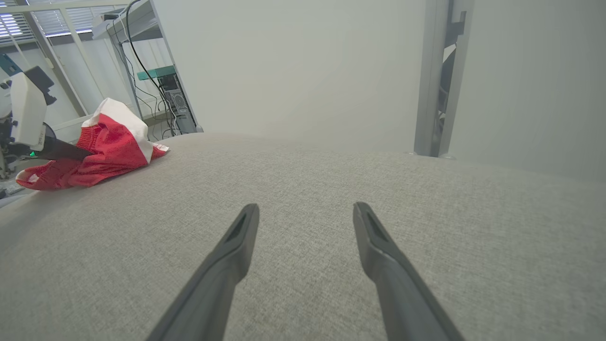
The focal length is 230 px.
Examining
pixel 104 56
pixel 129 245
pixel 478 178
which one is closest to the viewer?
pixel 129 245

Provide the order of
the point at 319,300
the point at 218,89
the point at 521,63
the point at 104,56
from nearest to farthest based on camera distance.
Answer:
the point at 319,300
the point at 521,63
the point at 218,89
the point at 104,56

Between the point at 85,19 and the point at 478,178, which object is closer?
the point at 478,178

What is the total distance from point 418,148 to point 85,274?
581 millimetres

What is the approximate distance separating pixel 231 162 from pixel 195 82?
2.681 ft

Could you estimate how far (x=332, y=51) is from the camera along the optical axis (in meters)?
0.551

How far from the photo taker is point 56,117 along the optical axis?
170.1 cm

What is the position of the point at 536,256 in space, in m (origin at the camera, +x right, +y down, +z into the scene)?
(0.131, 0.049, 0.125)

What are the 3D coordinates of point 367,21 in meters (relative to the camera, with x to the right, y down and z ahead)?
(0.134, -0.304, 0.475)

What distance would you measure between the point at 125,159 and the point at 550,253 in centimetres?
42.6

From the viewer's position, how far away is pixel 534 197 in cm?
17.5

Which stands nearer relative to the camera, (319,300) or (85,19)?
(319,300)

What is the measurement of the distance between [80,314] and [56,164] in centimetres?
29.2

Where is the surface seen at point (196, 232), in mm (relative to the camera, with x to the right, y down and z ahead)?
(-83, 50, 184)

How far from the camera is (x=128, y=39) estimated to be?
111.8cm

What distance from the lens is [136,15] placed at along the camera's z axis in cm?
91.6

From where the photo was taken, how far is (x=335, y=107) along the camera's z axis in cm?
61.6

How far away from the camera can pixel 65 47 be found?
1629mm

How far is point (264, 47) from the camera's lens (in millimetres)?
665

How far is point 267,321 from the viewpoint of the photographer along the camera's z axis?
0.114 metres

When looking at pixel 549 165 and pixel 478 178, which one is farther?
pixel 549 165

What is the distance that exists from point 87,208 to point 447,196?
368 millimetres

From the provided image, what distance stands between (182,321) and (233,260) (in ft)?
0.078
